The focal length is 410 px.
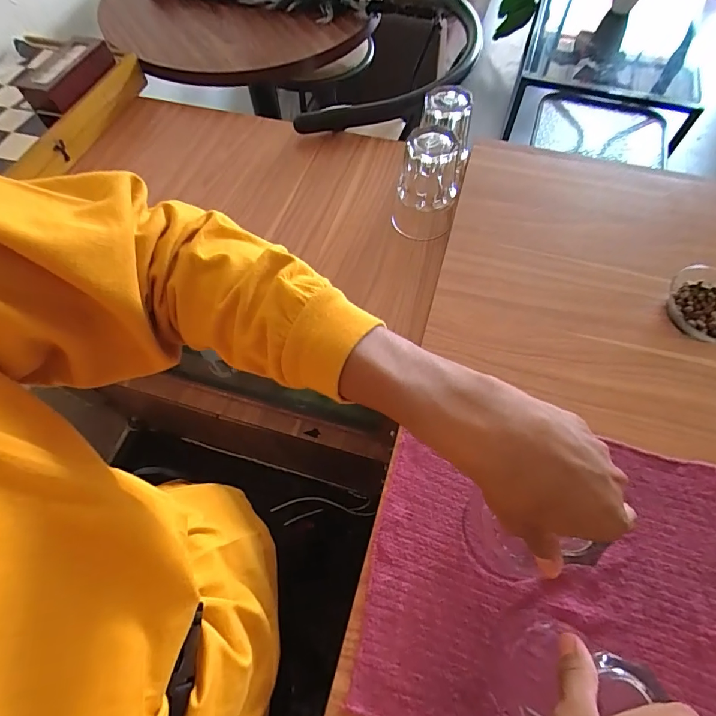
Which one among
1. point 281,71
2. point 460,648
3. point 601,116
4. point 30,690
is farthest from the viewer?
point 601,116

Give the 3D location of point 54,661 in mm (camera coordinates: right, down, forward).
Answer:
(-157, 157, 213)

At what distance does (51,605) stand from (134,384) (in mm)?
873

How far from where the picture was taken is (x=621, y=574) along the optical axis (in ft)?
1.252

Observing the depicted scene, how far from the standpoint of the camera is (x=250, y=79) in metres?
0.775

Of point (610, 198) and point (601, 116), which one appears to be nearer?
point (610, 198)

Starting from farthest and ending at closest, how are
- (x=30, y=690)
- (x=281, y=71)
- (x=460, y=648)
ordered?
(x=281, y=71) > (x=460, y=648) > (x=30, y=690)

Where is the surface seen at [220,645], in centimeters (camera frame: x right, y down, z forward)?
(-11.1, 23.2, 33.1)

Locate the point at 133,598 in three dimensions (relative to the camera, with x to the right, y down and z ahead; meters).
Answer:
(-0.139, 0.149, 0.254)

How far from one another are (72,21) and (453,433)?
1251 mm

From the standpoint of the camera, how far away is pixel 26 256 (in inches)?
7.74

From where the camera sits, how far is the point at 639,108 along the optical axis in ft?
4.506

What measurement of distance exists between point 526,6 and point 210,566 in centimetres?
264.4

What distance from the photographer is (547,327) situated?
501mm

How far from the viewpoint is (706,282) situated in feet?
1.646

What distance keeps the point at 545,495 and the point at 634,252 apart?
0.484 metres

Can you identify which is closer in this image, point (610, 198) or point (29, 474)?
point (29, 474)

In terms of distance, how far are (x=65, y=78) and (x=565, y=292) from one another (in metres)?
0.871

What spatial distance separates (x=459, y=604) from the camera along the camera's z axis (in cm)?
37.5

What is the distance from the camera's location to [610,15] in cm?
158.5

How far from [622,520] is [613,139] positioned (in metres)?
1.596

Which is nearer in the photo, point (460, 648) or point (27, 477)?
point (27, 477)

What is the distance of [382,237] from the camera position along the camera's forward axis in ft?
2.011
